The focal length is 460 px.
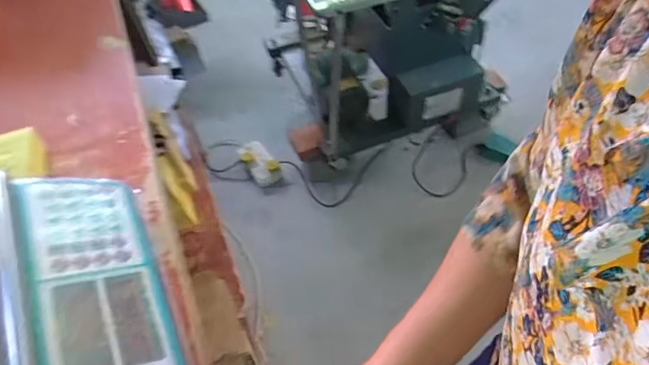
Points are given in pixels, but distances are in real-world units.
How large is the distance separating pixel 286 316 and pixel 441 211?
62.2 centimetres

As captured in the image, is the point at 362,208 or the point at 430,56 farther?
the point at 362,208

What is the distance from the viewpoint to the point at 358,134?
4.496 feet

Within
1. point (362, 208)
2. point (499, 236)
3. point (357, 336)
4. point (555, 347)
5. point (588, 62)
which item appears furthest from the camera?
point (362, 208)

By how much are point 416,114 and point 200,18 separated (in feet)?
3.330

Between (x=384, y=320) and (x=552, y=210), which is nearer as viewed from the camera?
(x=552, y=210)

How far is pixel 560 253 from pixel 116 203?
0.441 meters

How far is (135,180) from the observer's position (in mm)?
573

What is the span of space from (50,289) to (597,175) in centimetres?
42.7

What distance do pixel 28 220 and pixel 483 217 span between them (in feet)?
1.395

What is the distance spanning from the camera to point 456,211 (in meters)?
1.543

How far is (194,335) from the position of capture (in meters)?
0.449

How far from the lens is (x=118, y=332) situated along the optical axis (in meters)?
0.403

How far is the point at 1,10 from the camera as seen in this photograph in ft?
2.824

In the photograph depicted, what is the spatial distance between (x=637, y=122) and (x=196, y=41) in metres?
2.046

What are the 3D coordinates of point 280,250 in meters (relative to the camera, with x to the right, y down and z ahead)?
(-0.141, 0.219, 1.475)

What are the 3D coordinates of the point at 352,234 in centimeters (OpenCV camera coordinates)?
(9.5, 17.4, 151.0)

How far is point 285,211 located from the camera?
1.562 metres

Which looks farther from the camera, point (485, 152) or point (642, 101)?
point (485, 152)

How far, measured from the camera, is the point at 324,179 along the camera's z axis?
161.7 centimetres

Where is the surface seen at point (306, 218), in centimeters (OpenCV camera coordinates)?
(-6.0, 12.3, 154.5)

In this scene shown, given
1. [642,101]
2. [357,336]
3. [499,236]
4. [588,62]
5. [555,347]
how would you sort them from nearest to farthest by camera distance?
[642,101]
[555,347]
[588,62]
[499,236]
[357,336]

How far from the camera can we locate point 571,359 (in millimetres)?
216
